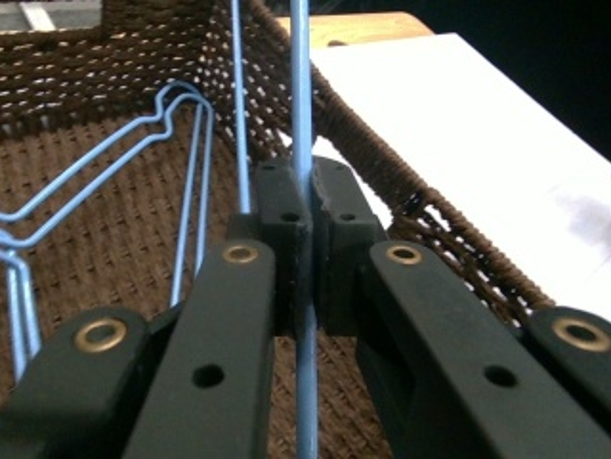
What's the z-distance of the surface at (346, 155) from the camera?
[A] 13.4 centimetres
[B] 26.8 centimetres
[B] 26.8 centimetres
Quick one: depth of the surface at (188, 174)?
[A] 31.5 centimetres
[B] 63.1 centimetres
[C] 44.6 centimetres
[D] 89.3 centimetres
[A] 31.5 centimetres
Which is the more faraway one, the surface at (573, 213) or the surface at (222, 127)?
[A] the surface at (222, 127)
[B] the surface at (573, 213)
[B] the surface at (573, 213)
